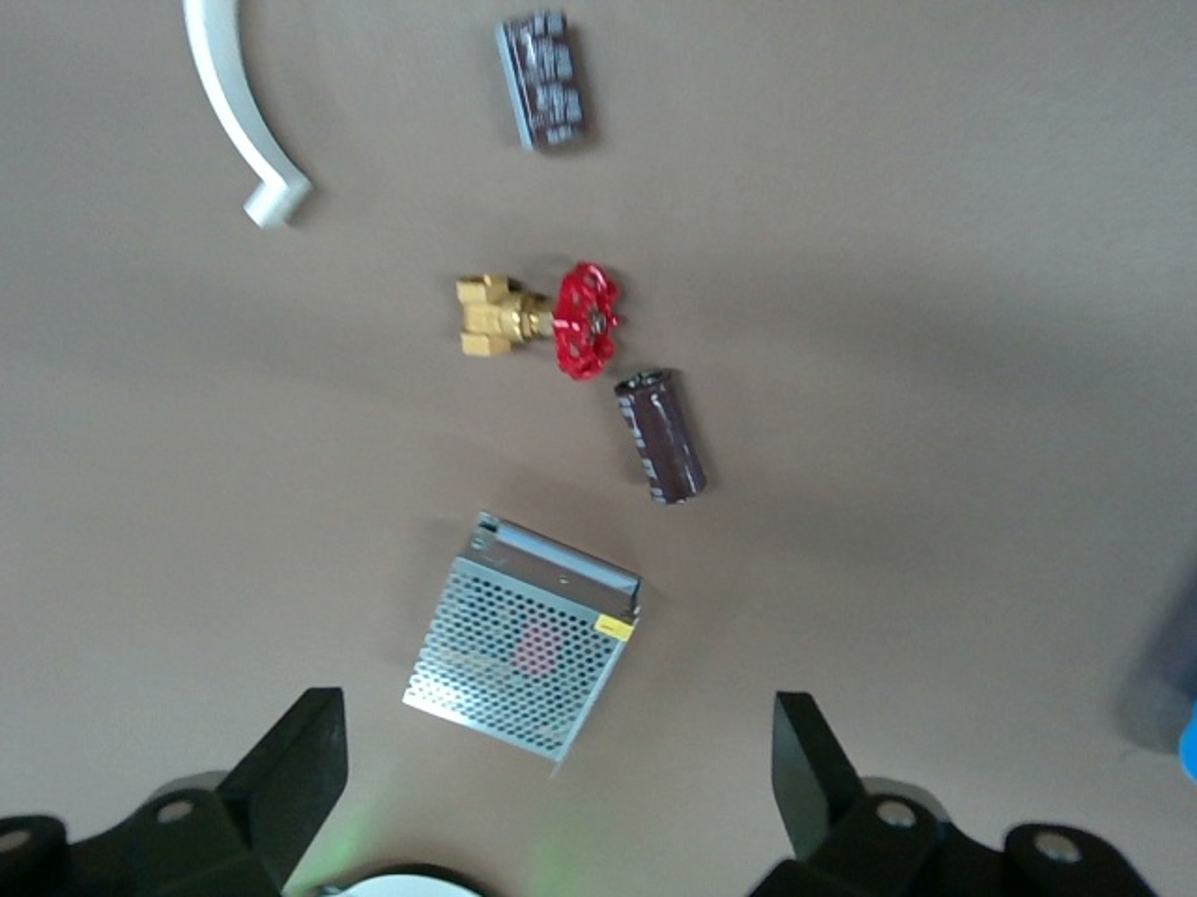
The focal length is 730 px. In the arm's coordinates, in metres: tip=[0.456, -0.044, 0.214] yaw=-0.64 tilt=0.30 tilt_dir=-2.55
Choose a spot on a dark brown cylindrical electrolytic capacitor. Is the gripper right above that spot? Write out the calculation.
Dark brown cylindrical electrolytic capacitor: at (649, 406)
Spot straight below the gripper: (625, 433)
Gap right in the picture ~ 0.011 m
Gap up in the picture ~ 0.015 m
Picture right, in the arm's axes = (cos(yaw), sin(yaw)) = (cos(-0.64), sin(-0.64)) = (0.802, -0.597)
Picture up, in the arm's axes = (-sin(yaw), cos(yaw)) = (0.597, 0.802)
Move = gap right * picture right + gap up * picture up = 0.011 * (0.802, -0.597) + 0.015 * (0.597, 0.802) = (0.018, 0.005) m
Goal = tip + move = (0.456, -0.044) + (0.018, 0.005) = (0.474, -0.039) m
Length of the move = sqrt(0.018**2 + 0.005**2) = 0.019 m
Lined up (within 0.02 m)? 0.019 < 0.02, so yes
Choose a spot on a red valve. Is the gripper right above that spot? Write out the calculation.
Red valve: at (584, 318)
Spot straight below the gripper: (625, 433)
Gap right in the picture ~ -0.016 m
Gap up in the picture ~ 0.059 m
Picture right, in the arm's axes = (cos(yaw), sin(yaw)) = (cos(-0.64), sin(-0.64)) = (0.802, -0.597)
Picture up, in the arm's axes = (-sin(yaw), cos(yaw)) = (0.597, 0.802)
Move = gap right * picture right + gap up * picture up = -0.016 * (0.802, -0.597) + 0.059 * (0.597, 0.802) = (0.022, 0.057) m
Goal = tip + move = (0.456, -0.044) + (0.022, 0.057) = (0.478, 0.013) m
Length of the move = sqrt(0.022**2 + 0.057**2) = 0.061 m
Lined up (within 0.02 m)? 0.061 >= 0.02, so no
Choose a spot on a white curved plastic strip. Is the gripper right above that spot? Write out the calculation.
White curved plastic strip: at (214, 32)
Spot straight below the gripper: (625, 433)
Gap right in the picture ~ -0.173 m
Gap up in the picture ~ 0.175 m
Picture right, in the arm's axes = (cos(yaw), sin(yaw)) = (cos(-0.64), sin(-0.64)) = (0.802, -0.597)
Picture up, in the arm's axes = (-sin(yaw), cos(yaw)) = (0.597, 0.802)
Move = gap right * picture right + gap up * picture up = -0.173 * (0.802, -0.597) + 0.175 * (0.597, 0.802) = (-0.034, 0.244) m
Goal = tip + move = (0.456, -0.044) + (-0.034, 0.244) = (0.422, 0.200) m
Length of the move = sqrt((-0.034)**2 + 0.244**2) = 0.246 m
Lined up (within 0.02 m)? 0.246 >= 0.02, so no
